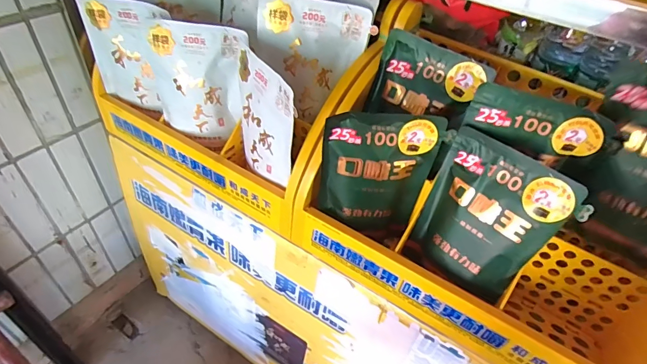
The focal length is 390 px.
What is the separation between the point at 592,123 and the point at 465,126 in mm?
142

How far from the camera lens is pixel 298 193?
607 millimetres

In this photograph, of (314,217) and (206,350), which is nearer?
(314,217)

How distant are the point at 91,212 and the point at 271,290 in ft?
2.03

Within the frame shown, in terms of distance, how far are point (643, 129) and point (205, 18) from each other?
0.75 metres

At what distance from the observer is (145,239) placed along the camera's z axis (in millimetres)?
1108

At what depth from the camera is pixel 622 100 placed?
46.4 cm

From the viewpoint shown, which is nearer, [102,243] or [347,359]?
[347,359]

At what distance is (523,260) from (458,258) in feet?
0.27

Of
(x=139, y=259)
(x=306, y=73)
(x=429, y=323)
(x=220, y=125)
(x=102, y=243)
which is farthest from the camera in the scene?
(x=139, y=259)

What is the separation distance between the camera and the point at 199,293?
109.1 centimetres

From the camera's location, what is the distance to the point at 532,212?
0.48 metres

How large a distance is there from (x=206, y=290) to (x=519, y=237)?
2.665ft

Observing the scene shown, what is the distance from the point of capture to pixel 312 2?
1.974 feet

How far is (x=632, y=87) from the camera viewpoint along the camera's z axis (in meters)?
0.46

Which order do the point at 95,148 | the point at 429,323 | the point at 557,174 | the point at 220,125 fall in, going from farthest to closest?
the point at 95,148 > the point at 220,125 > the point at 429,323 > the point at 557,174

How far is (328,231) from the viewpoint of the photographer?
59.3 centimetres

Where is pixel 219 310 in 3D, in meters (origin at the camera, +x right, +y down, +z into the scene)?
(-0.286, 0.353, 1.060)

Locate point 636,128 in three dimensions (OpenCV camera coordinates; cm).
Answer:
(37.0, -6.3, 46.0)

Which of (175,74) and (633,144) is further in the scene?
(175,74)

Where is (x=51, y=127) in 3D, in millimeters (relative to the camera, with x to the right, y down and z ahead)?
(-644, -128, 909)

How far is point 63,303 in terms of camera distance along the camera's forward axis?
3.741 feet

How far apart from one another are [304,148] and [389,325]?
1.087 ft
